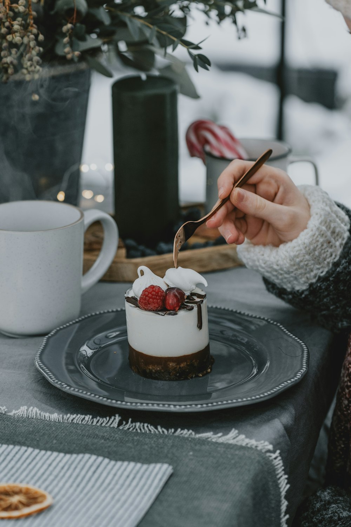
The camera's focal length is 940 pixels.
How much distance separates the camera from the white ceramic mug seen at 253,153? Tell me briefly.
101.6 cm from the camera.
Measure the white ceramic mug seen at 253,153 to the dark green candle seen at 145,158, straight line. Tell me briefly.
Roughly 12.9 cm.
Guess how far the dark green candle is from the lens. Answer in a sentence.
Its depth is about 95.8 cm.
